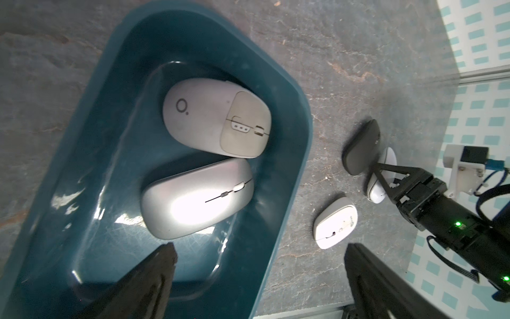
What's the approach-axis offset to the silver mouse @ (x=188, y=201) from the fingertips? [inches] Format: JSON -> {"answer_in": 2.5}
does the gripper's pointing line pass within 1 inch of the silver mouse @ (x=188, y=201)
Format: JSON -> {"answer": false}
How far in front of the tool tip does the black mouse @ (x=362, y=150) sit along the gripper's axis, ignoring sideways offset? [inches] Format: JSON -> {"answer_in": 8.5}
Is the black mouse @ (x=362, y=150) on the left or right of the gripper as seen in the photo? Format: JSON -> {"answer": "right"}
